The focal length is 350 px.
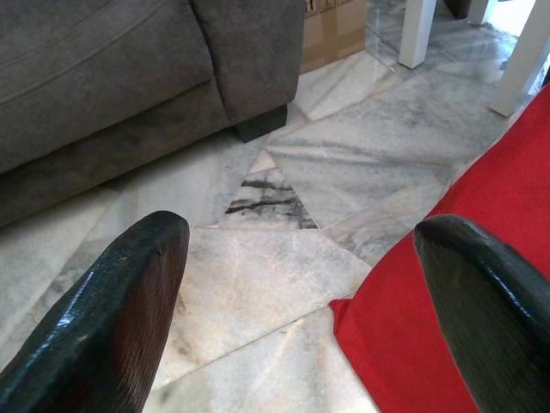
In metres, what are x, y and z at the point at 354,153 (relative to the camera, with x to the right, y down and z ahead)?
(0.180, -0.116, 0.795)

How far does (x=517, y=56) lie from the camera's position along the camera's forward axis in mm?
696

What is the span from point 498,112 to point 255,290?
682mm

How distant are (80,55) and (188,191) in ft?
1.171

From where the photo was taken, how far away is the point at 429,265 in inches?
3.63

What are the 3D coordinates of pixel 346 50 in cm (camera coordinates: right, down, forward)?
(20.1, -43.7, 98.1)

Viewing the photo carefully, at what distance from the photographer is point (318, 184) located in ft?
2.504

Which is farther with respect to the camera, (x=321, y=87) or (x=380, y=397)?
(x=321, y=87)

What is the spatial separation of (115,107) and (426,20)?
0.732 meters

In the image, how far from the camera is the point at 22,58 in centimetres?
51.6

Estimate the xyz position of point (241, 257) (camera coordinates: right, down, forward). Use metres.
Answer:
(-0.069, 0.107, 0.693)

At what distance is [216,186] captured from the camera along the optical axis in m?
0.811

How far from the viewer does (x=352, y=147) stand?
80.6cm

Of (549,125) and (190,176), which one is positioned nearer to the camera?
(549,125)

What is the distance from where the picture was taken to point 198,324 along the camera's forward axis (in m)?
0.629

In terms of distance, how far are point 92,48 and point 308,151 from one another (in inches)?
18.75

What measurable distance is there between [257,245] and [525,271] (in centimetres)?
64.7

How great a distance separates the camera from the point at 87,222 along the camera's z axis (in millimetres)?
810

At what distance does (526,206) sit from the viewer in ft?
1.017

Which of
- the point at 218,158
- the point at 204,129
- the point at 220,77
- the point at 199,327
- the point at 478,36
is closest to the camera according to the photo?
the point at 199,327

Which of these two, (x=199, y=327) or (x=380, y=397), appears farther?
(x=199, y=327)

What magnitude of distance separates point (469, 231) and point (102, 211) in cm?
86.9

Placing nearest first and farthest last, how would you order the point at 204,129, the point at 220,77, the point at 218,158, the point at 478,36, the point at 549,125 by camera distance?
the point at 549,125, the point at 220,77, the point at 204,129, the point at 218,158, the point at 478,36
